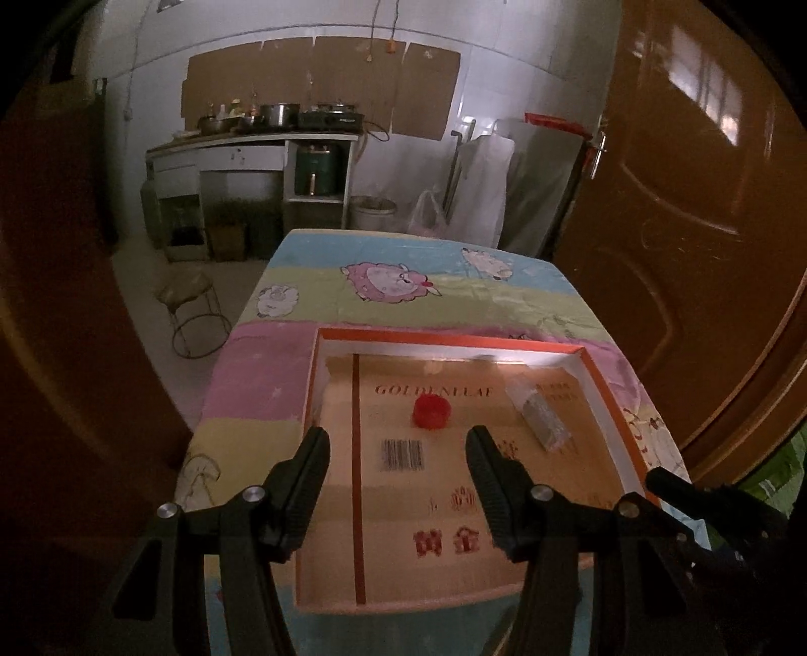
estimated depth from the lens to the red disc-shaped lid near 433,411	24.7 cm
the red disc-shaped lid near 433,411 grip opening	3.0 cm
